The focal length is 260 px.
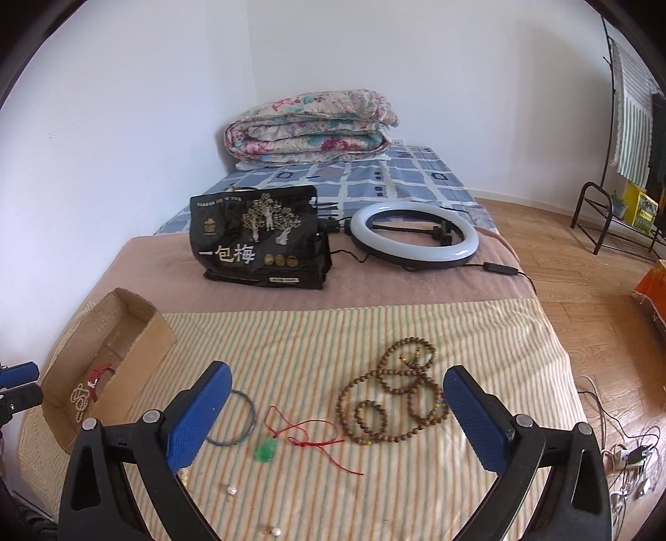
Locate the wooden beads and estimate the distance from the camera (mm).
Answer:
[391,399], 248 mm

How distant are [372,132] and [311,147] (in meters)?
0.263

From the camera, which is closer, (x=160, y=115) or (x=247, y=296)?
(x=247, y=296)

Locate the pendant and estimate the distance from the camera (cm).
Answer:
[267,452], 21.1 cm

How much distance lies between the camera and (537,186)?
125.6 centimetres

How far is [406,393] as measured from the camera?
25.0 centimetres

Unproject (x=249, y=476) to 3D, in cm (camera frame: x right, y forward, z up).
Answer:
(-8.4, 19.2, -18.3)

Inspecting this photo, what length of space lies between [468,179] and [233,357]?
5.441ft

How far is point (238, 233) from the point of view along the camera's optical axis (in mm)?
377

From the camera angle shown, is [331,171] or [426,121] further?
[426,121]

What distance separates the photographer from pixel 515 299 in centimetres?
32.5

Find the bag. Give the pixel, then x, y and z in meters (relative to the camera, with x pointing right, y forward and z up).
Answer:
[258,236], at (-0.116, 0.371, 0.080)

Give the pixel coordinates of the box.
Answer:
[136,336]

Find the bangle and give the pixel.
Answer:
(240, 419)

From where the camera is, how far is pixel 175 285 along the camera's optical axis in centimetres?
43.0

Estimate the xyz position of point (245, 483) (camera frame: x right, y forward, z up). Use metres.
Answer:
(-0.087, 0.185, -0.189)

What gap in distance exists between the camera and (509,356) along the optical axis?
26.0 centimetres

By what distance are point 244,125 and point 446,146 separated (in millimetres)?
1130

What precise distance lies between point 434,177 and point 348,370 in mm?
818

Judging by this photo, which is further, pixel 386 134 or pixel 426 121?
pixel 426 121

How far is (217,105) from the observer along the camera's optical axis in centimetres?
86.7

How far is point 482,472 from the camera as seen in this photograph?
17.1cm

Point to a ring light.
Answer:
(413, 233)
